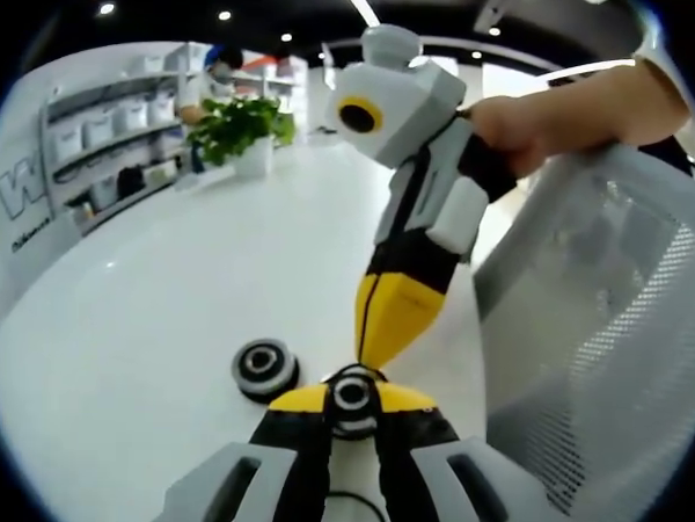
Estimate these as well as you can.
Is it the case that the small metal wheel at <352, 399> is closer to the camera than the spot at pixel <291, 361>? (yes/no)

yes

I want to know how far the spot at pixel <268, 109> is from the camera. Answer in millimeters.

That's 621 millimeters.

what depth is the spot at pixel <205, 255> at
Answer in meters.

Somewhere near 0.299 meters.

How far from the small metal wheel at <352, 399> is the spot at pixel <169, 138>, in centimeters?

approx 300.0 centimeters

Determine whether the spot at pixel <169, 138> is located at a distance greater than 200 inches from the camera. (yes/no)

no

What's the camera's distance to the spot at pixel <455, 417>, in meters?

Maybe 0.114 meters.

